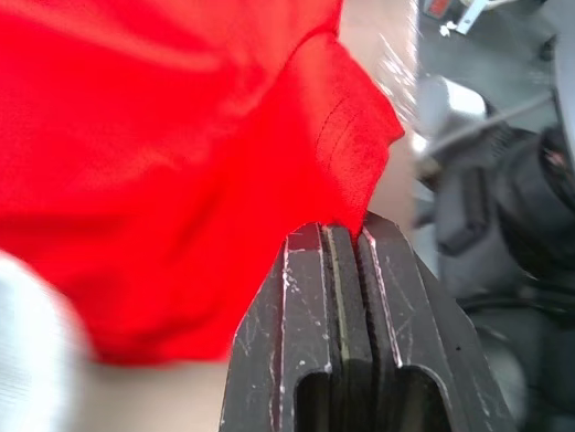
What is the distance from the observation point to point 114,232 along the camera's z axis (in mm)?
137

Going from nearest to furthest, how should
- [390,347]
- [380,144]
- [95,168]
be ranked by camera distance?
[390,347]
[380,144]
[95,168]

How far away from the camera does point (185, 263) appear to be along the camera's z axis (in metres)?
0.140

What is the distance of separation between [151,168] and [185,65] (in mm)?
49

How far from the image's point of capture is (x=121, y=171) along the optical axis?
0.146 meters

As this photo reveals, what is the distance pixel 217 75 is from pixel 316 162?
3.75 inches

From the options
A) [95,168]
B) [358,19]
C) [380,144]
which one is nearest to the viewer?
[380,144]

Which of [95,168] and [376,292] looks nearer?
[376,292]

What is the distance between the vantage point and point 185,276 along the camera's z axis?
0.454ft

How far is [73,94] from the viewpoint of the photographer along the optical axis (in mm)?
156

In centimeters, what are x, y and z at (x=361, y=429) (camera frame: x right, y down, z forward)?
(1.1, 3.1, 6.4)

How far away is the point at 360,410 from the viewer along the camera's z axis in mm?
62

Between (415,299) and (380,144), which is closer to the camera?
(415,299)

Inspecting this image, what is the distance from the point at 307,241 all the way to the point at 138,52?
12.7cm

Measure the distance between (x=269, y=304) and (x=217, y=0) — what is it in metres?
0.164

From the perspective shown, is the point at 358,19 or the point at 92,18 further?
the point at 358,19

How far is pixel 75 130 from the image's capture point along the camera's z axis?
0.150 m

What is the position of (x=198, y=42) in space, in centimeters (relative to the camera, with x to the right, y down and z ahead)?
(-3.7, -7.1, 17.7)

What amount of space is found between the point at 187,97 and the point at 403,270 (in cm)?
12.8

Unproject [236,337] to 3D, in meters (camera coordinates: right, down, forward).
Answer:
(-0.007, 0.017, 0.062)

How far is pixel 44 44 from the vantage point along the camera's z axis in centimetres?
15.5

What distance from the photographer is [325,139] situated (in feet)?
0.330

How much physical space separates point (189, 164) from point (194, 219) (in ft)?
0.073
